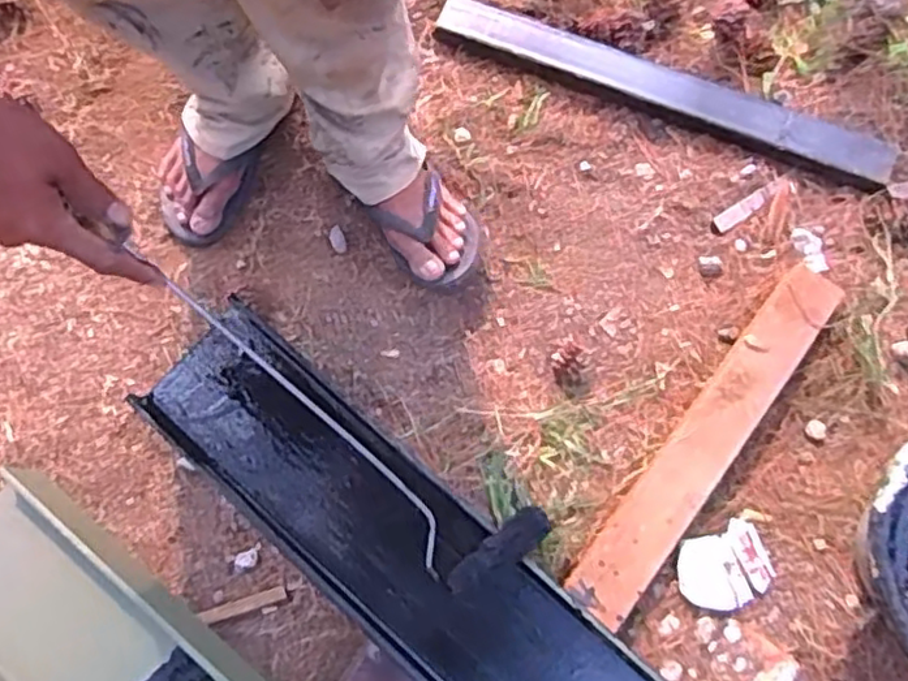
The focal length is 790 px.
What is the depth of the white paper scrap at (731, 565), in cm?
83.1
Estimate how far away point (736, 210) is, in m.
0.95
